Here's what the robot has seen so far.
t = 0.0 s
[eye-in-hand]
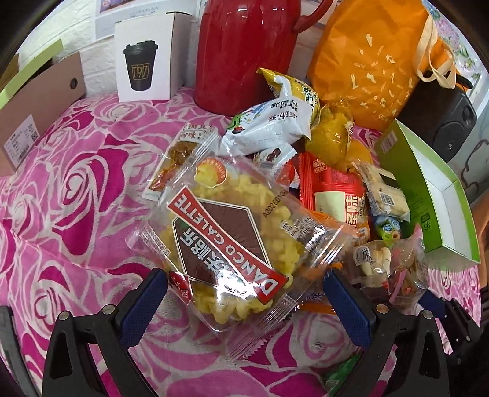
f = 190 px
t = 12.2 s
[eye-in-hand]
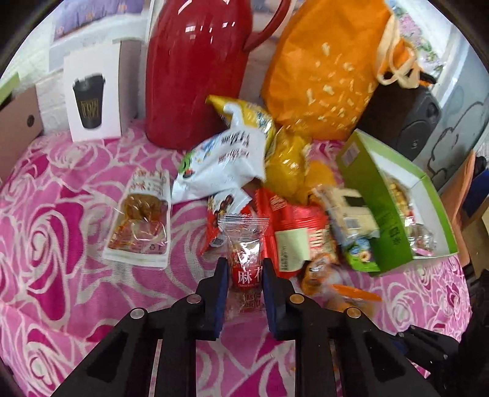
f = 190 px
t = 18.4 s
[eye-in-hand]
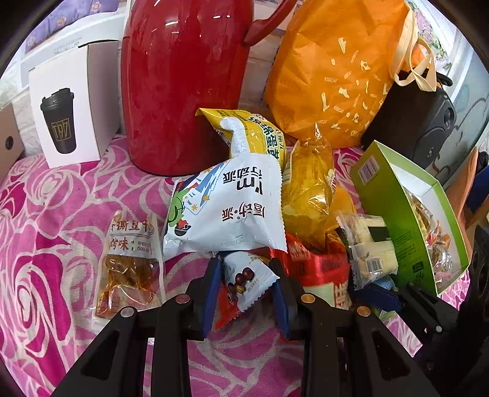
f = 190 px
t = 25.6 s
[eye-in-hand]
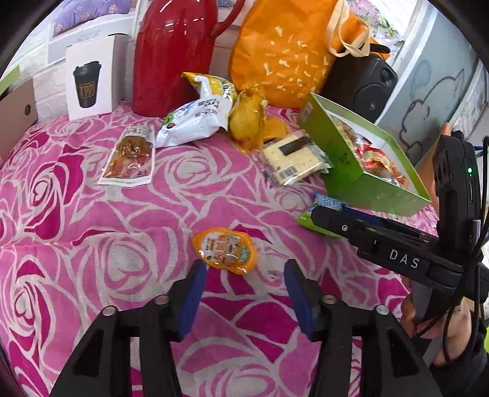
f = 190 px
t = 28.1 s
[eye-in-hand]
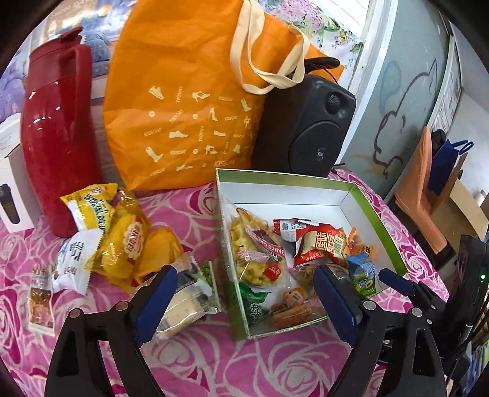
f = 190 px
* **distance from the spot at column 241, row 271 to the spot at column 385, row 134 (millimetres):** 777
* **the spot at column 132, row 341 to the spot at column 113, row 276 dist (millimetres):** 141
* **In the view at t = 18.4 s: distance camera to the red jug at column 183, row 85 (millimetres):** 125
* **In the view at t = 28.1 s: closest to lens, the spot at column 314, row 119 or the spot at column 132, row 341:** spot at column 132, row 341
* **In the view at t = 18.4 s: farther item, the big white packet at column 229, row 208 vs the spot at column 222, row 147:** spot at column 222, row 147
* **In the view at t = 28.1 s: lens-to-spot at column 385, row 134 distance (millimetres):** 551
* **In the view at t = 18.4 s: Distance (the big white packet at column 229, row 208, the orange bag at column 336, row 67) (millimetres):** 206
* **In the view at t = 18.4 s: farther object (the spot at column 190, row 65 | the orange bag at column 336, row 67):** orange bag at column 336, row 67
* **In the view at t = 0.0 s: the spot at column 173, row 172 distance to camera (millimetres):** 158
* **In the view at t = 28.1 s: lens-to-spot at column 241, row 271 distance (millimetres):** 164
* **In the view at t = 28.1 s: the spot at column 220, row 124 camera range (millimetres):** 267
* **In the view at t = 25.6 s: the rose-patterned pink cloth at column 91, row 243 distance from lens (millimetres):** 116
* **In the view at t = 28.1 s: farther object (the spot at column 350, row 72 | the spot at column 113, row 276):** spot at column 350, row 72
